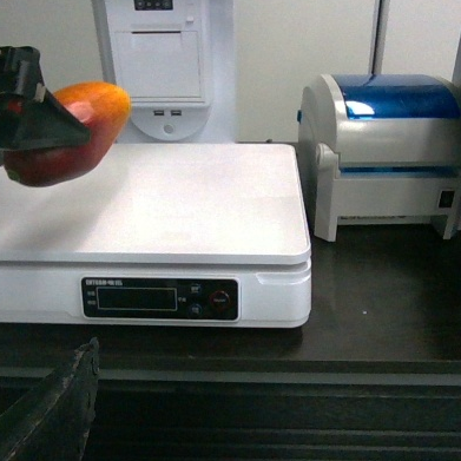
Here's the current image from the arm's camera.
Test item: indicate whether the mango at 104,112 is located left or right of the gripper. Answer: left
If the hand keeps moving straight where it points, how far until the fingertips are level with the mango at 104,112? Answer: Looks like 28.0 centimetres.
